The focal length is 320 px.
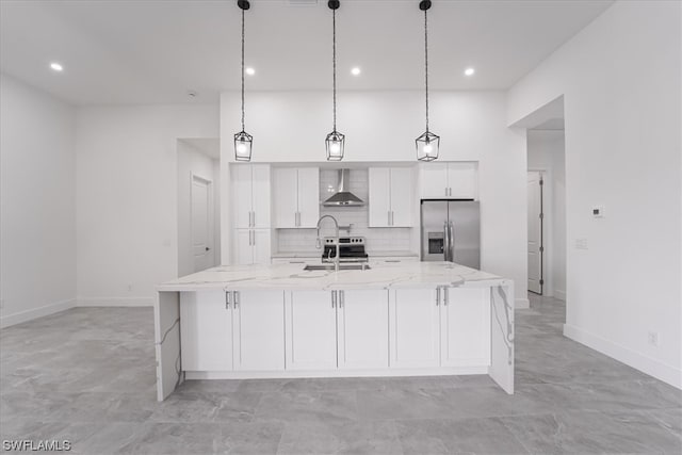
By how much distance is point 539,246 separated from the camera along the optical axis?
5996 millimetres

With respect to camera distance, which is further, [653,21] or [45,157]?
[45,157]

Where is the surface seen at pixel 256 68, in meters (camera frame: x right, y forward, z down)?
(-1.10, 4.21, -2.07)

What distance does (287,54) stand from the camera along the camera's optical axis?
3898 millimetres

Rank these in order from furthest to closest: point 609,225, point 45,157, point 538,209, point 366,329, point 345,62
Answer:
point 538,209
point 45,157
point 345,62
point 609,225
point 366,329

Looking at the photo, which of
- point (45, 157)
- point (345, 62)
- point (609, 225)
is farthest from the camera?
point (45, 157)

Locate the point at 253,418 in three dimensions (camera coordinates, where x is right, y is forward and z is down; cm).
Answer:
(-59, 218, 129)

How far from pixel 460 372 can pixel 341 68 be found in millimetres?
3772

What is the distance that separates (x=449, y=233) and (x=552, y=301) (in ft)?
7.94

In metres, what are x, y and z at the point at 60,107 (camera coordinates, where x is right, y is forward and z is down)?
(-4.47, 5.16, -1.92)

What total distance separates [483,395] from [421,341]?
1.87ft

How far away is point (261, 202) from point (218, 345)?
8.89 ft

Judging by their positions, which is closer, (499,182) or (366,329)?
(366,329)

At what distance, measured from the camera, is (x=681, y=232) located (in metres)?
2.49

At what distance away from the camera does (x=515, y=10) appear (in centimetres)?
312

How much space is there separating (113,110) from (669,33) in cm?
707

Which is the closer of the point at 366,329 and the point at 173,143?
the point at 366,329

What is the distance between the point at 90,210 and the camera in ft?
18.0

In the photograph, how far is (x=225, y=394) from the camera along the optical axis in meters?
2.49

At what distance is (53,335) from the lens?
4.00 metres

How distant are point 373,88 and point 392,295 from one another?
3425 millimetres

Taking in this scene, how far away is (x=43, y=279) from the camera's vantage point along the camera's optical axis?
4871mm

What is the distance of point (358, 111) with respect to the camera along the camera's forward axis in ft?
16.1
